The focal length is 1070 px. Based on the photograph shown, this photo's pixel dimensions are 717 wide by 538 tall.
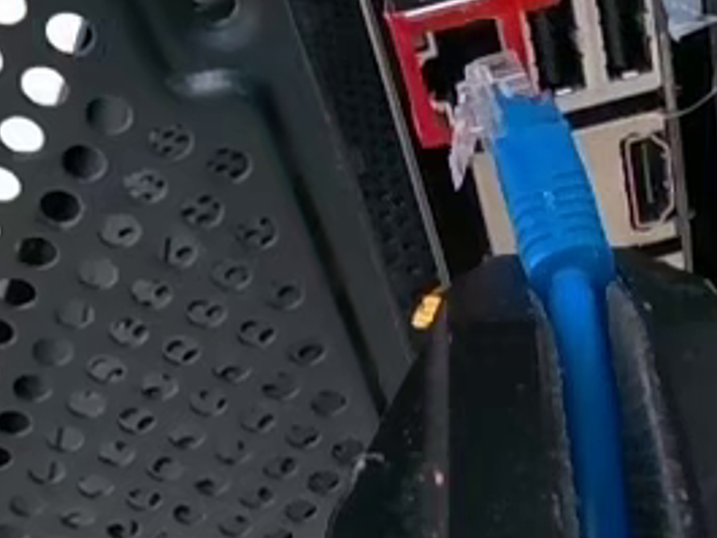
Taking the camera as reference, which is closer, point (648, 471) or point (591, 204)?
point (648, 471)

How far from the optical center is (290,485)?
17.1 cm

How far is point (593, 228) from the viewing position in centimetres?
8.6

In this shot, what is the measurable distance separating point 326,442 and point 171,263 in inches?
1.64

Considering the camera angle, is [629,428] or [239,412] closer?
[629,428]

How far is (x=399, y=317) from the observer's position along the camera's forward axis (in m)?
0.15

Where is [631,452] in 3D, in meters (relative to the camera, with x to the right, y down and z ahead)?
(0.018, 0.012, 0.070)

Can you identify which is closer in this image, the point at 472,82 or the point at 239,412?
the point at 472,82

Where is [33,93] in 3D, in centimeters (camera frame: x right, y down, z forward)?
(-3.6, -2.0, 12.3)

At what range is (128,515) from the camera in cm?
17.1

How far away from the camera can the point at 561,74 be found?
0.13 metres

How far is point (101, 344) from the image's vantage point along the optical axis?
148mm

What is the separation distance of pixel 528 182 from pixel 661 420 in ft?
0.11

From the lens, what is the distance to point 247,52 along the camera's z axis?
12.3cm

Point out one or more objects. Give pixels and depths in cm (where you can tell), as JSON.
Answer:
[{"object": "blue ethernet cable", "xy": [556, 223]}, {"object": "red-framed port", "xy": [466, 58], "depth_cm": 12.9}]

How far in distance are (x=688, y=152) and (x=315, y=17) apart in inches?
2.19

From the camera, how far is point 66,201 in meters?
0.14

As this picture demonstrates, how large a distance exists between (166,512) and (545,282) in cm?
10.4
